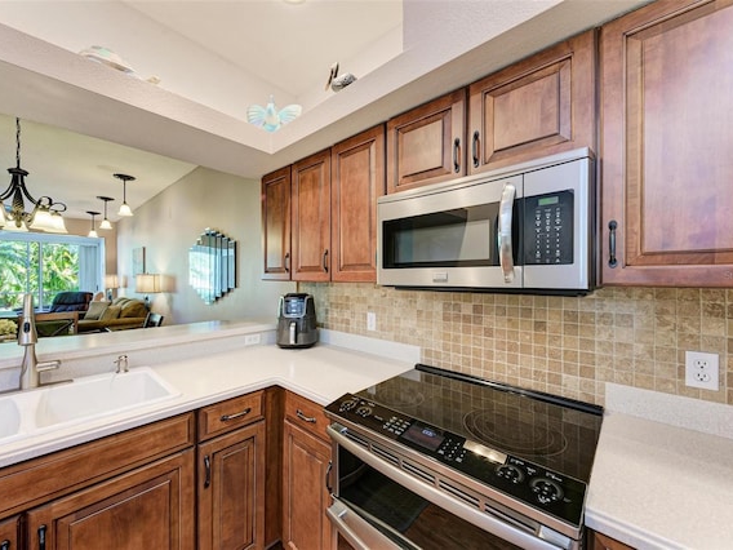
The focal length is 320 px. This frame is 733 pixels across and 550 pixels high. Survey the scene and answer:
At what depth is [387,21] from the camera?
169 cm

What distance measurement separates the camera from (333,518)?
3.85 ft

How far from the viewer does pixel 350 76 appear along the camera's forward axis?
1509 millimetres

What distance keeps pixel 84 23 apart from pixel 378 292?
1.96 m

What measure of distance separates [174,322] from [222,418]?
4.00 m

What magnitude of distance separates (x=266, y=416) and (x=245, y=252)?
1816 mm

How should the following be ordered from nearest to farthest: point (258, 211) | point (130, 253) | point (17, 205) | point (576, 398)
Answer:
point (576, 398) → point (258, 211) → point (17, 205) → point (130, 253)

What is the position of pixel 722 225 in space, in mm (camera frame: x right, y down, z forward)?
(830, -117, 775)

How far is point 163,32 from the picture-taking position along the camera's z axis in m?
1.71

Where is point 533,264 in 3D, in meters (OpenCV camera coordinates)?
(0.50, -0.03, 0.98)

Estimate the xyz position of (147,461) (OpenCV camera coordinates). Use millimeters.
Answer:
(-821, 697, 1174)

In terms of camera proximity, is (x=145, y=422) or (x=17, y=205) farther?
(x=17, y=205)

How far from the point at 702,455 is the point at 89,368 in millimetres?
2361

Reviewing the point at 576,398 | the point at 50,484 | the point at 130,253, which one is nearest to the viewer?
the point at 50,484

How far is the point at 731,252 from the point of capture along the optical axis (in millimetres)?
767

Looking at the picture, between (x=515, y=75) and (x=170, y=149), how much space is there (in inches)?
68.2

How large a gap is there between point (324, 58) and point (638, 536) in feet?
7.87

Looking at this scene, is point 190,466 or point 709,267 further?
point 190,466

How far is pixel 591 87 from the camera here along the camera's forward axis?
0.94 meters

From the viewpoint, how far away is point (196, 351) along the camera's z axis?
1.91 m

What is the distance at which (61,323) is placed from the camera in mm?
3809

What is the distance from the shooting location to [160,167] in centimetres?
395

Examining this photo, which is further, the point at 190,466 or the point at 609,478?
the point at 190,466
